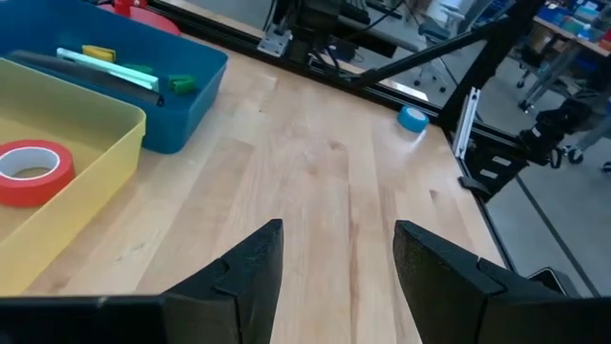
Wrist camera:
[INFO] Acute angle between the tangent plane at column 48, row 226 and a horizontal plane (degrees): 84
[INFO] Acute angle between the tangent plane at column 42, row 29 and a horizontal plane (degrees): 84
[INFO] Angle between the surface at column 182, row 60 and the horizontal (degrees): 81
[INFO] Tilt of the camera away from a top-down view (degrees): 51
